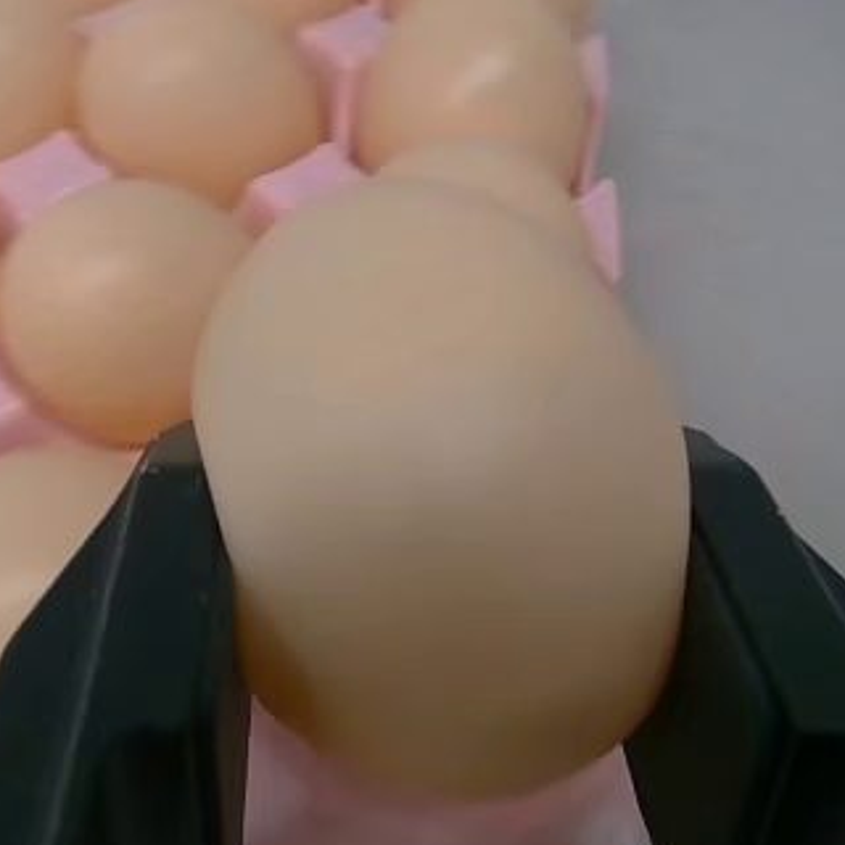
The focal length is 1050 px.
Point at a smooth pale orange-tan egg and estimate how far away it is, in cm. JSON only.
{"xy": [439, 484], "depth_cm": 6.6}
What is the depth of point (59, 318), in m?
0.134
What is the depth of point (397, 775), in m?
0.073
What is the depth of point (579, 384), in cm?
7.0
